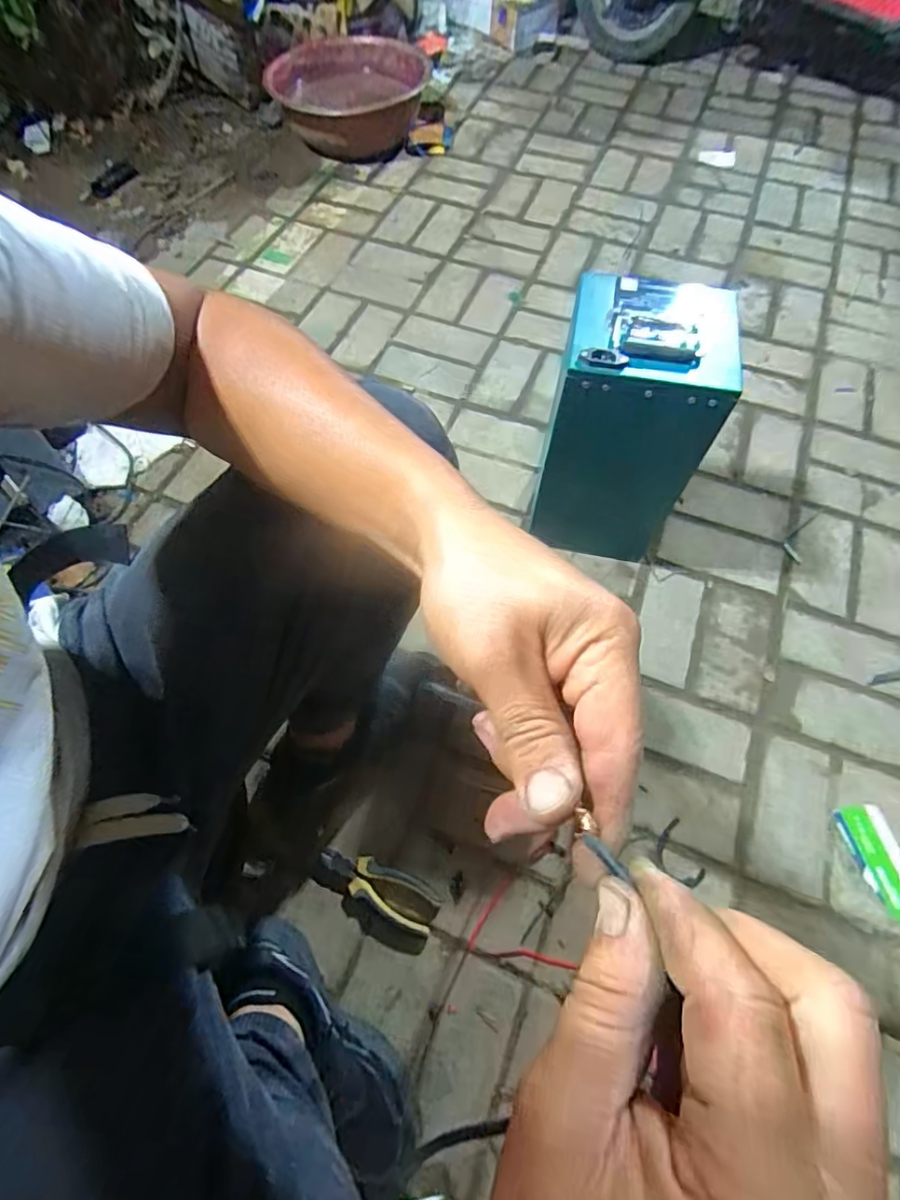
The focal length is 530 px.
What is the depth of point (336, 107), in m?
1.317
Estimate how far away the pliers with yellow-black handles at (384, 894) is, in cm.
62.9
